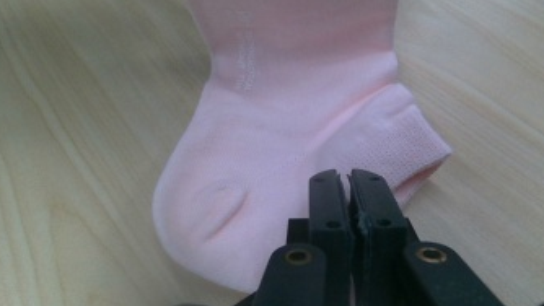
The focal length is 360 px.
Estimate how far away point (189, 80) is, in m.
0.160
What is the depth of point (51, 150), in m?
0.142
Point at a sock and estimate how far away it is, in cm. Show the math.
Position in the image: (308, 109)
Edge pixels: (183, 137), (438, 137)
Apparent size = 438 - 183 = 255 px
Actual size ≈ 8.9 cm
Depth = focal length · actual size / apparent size = 360 · 8.9 / 255 = 12.6 cm
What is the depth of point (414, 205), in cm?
12.1
